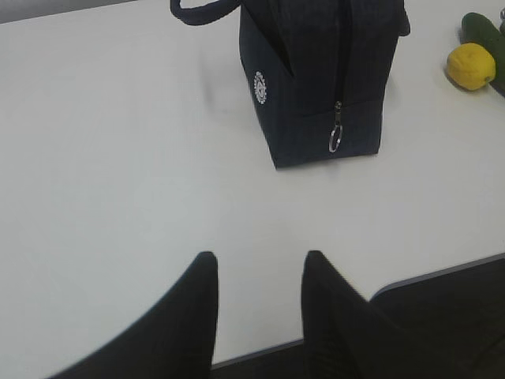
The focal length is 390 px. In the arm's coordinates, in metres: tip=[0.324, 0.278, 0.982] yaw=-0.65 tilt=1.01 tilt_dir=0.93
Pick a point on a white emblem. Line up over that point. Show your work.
White emblem: at (259, 88)
Spot straight below the gripper: below the picture
Gap right in the picture ≈ 0.001 m
Gap up in the picture ≈ 0.277 m
Picture right, in the arm's axes = (cos(yaw), sin(yaw)) = (cos(-0.65), sin(-0.65)) = (0.796, -0.605)
Picture up, in the arm's axes = (-sin(yaw), cos(yaw)) = (0.605, 0.796)
Move = gap right × picture right + gap up × picture up = 0.001 × (0.796, -0.605) + 0.277 × (0.605, 0.796) = (0.168, 0.220) m
Goal = tip + move = (0.324, 0.278) + (0.168, 0.220) = (0.492, 0.498) m
Length of the move = √(0.168² + 0.220²) = 0.277 m
Lined up before the move (within 0.02 m)? 0.277 ≥ 0.02, so no
